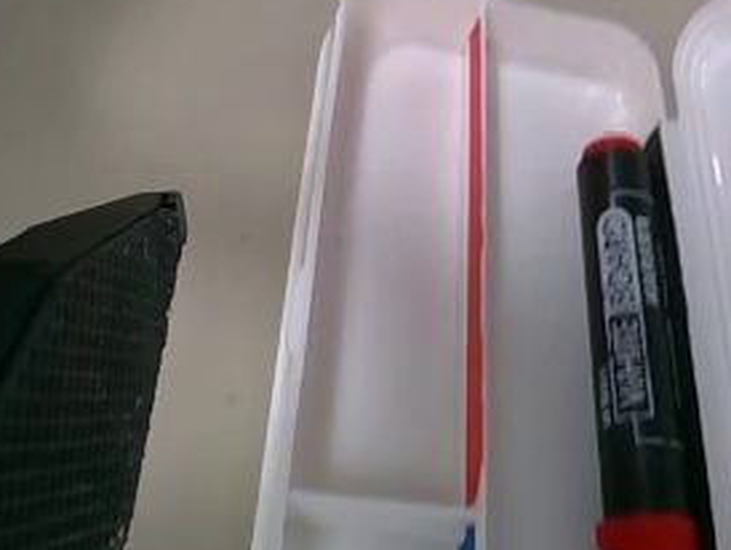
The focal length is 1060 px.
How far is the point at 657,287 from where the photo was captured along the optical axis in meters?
0.23

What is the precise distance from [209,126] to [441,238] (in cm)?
6.3

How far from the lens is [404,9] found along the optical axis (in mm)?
275

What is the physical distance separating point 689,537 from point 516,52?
135 mm

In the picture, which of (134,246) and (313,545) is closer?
(134,246)

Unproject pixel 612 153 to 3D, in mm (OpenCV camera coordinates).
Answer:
(59, -29, 246)

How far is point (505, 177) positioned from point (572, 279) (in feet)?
0.10

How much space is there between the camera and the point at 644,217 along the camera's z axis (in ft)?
0.78

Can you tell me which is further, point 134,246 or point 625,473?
point 625,473

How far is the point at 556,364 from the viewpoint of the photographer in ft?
0.78

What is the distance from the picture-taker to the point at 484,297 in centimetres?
23.6

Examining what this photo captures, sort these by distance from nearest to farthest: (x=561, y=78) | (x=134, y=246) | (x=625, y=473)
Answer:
1. (x=134, y=246)
2. (x=625, y=473)
3. (x=561, y=78)

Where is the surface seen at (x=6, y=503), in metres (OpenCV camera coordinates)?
(-0.021, 0.013, 0.068)

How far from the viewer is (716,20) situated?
0.901 feet

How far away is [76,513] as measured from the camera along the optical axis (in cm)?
7.7

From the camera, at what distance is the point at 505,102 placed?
0.28 metres

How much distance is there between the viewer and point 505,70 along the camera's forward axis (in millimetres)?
280

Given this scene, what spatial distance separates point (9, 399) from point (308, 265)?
0.17 meters

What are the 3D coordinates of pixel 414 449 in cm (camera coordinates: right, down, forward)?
(1.1, 3.6, 22.7)

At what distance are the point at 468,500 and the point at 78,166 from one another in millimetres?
115

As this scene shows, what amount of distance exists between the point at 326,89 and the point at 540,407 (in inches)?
3.79

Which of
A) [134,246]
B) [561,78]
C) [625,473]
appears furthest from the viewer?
[561,78]
